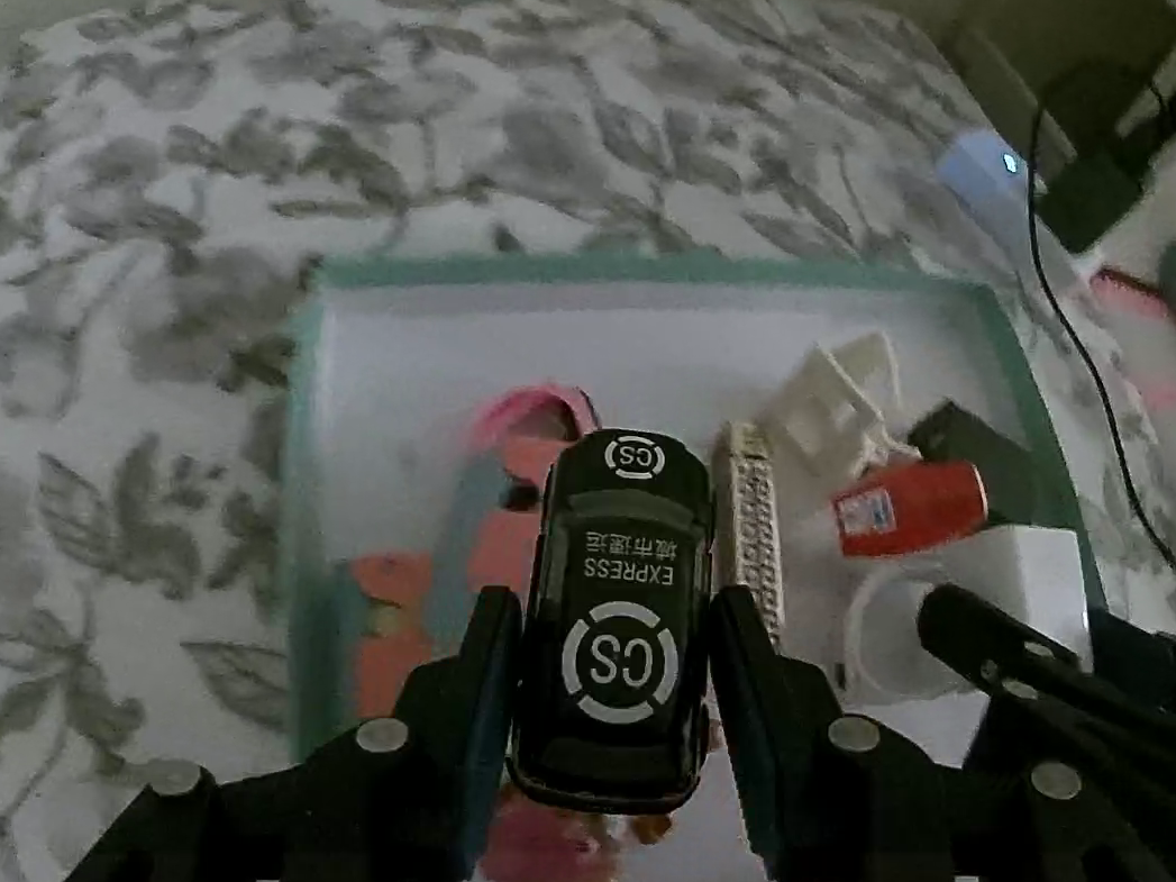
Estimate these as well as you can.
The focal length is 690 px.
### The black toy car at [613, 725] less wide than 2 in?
yep

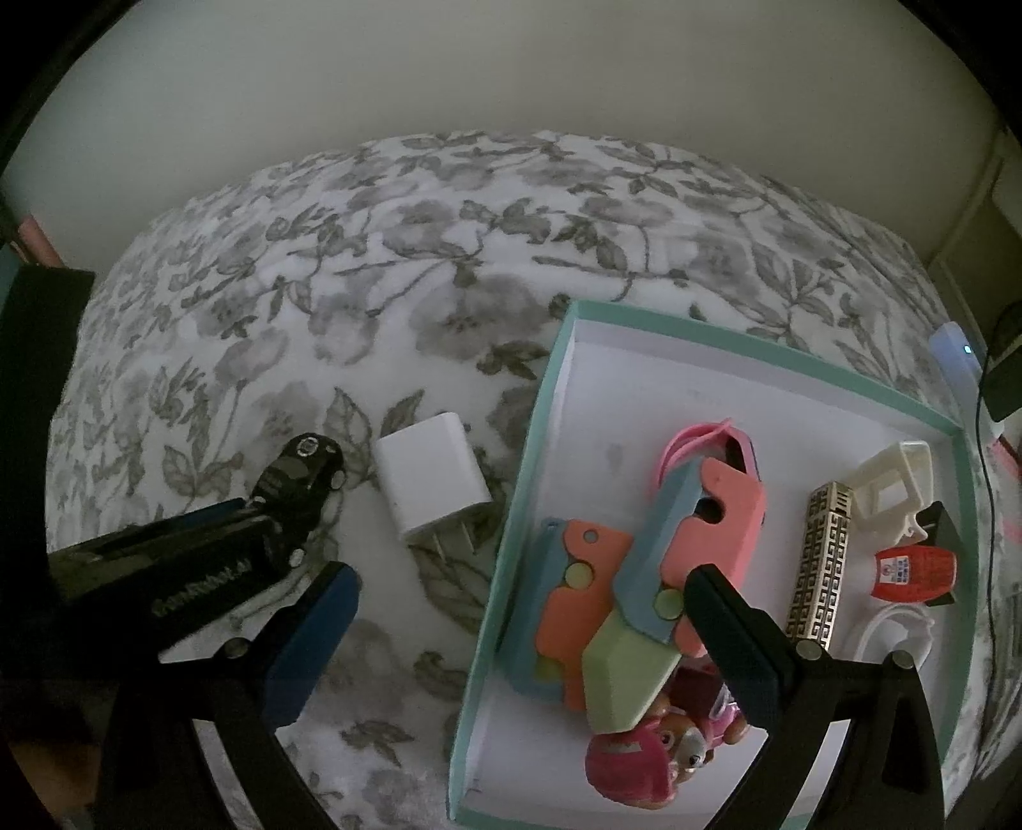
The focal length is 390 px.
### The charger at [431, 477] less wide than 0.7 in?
nope

